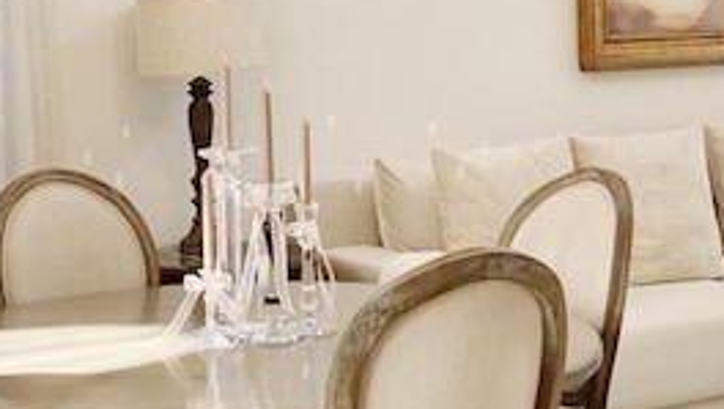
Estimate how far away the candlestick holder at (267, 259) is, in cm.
376.4
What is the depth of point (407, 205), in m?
5.605
